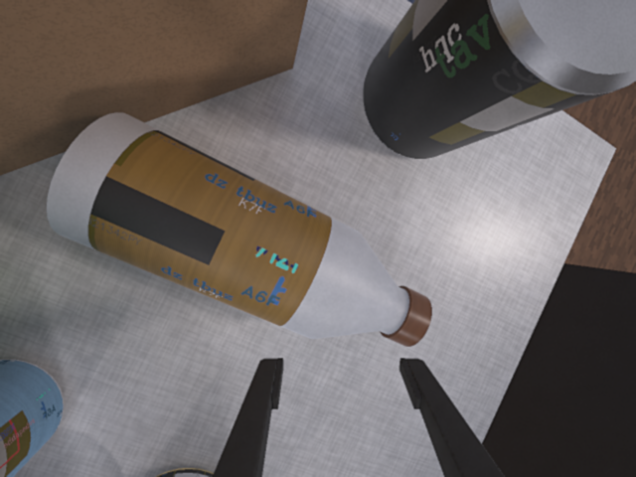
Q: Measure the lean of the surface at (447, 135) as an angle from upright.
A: 0 degrees
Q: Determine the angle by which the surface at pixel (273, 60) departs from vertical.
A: 0 degrees
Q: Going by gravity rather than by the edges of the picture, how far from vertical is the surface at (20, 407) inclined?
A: 0 degrees
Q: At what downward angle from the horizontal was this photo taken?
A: 79 degrees
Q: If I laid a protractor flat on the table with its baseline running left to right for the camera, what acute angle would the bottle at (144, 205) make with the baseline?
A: 26 degrees
